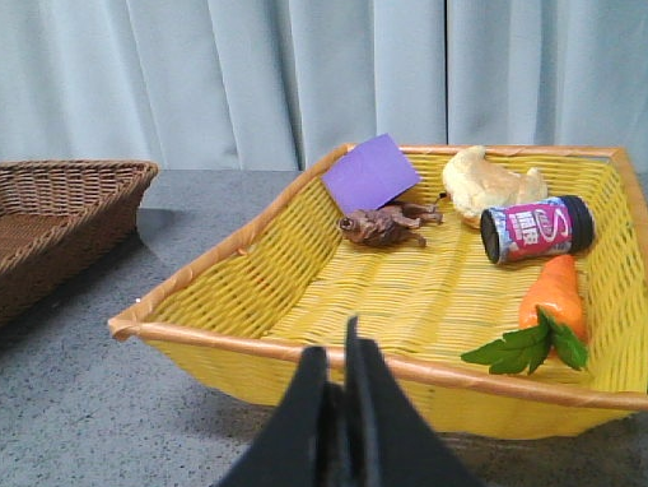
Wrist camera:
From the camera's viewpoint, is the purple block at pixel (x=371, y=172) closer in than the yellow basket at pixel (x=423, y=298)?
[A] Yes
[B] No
B
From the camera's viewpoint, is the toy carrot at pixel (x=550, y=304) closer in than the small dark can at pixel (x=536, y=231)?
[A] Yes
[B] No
A
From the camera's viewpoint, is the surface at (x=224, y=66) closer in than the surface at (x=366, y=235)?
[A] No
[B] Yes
A
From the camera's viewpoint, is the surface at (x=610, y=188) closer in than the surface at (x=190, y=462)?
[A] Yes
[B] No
B
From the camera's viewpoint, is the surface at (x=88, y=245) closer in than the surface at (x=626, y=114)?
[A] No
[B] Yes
B
